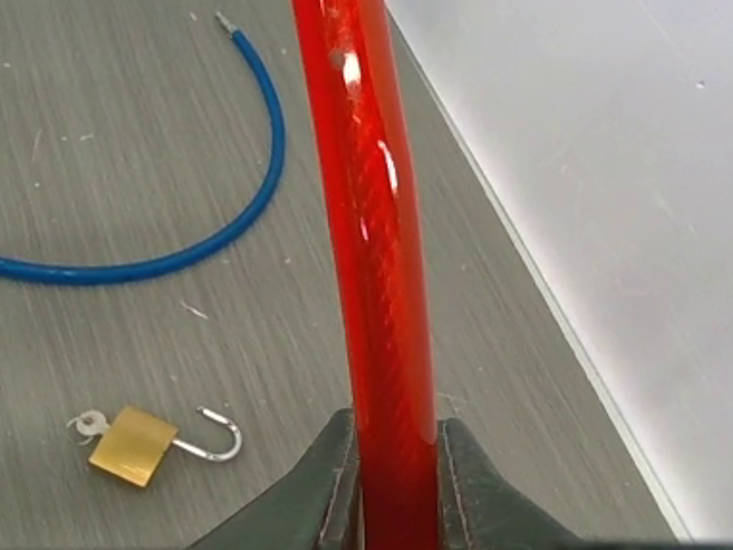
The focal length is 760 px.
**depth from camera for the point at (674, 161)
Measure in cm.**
About 60.5 centimetres

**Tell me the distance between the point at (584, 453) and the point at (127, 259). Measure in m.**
About 0.405 metres

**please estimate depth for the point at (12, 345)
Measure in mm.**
About 527 millimetres

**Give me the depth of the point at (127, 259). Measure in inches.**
About 23.5 inches

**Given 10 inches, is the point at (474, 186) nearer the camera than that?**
No

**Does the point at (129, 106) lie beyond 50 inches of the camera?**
No

